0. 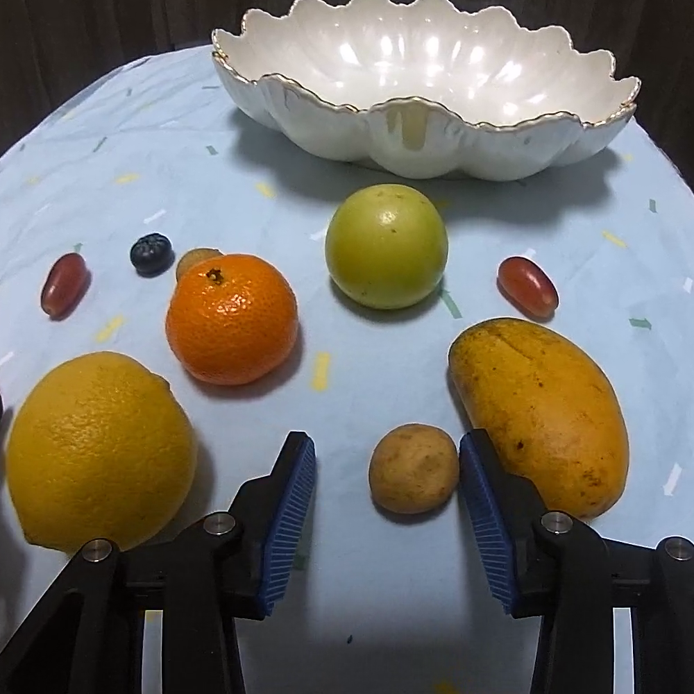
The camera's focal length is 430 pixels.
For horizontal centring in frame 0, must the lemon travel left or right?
right
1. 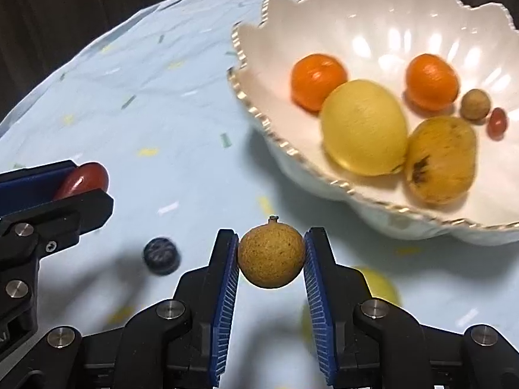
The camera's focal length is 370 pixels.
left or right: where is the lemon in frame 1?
right
